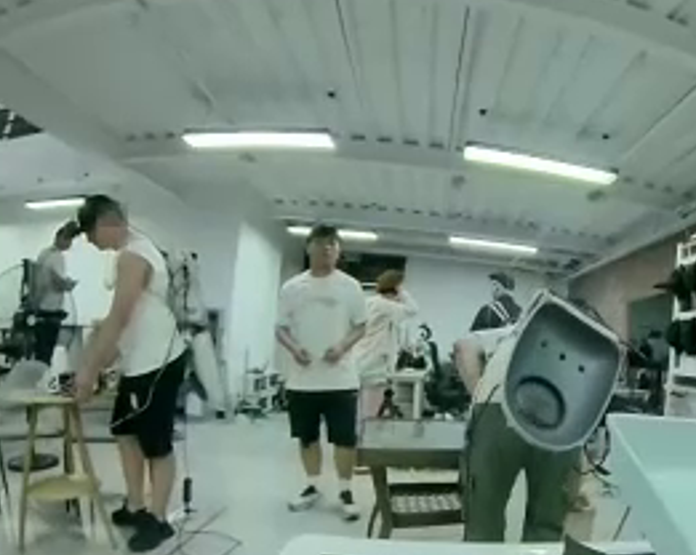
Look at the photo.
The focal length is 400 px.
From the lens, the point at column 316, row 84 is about 3.5 m away.
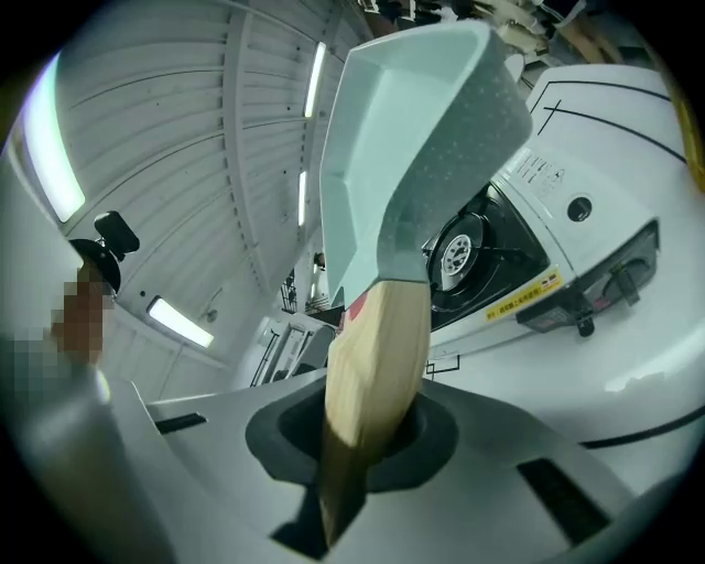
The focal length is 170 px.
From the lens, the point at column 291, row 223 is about 4.3 m away.
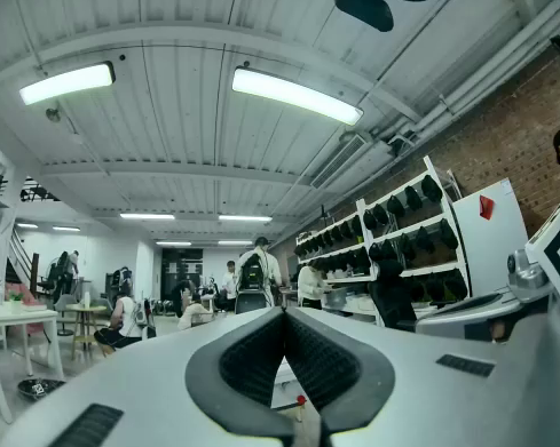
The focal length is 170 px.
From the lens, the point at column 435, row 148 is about 1.8 m away.
